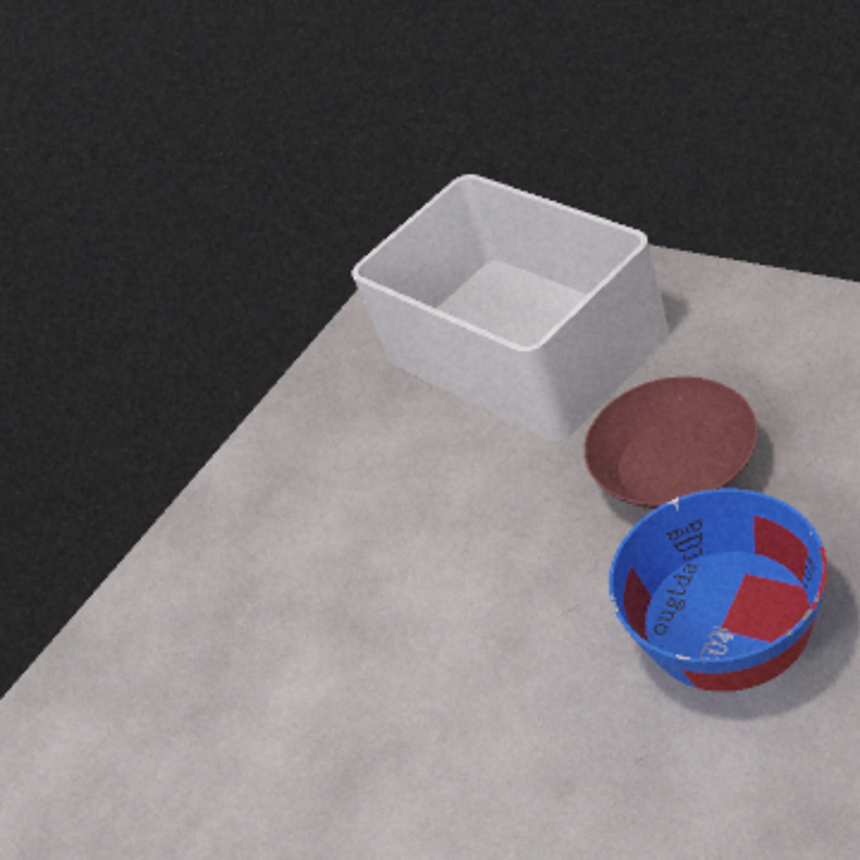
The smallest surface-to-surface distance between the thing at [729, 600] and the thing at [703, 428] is 1 centimeter.
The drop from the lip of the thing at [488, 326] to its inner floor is 6 centimeters.
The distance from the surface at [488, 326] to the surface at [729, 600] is 25 centimeters.
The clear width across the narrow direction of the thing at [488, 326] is 10 centimeters.
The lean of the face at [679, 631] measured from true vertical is 90°.
